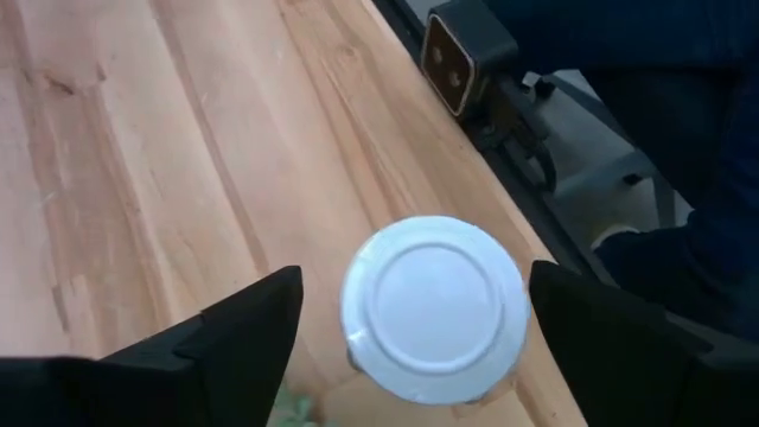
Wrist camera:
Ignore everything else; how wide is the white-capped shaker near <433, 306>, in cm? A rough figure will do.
4 centimetres
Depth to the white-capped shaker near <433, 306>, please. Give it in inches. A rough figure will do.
4 inches
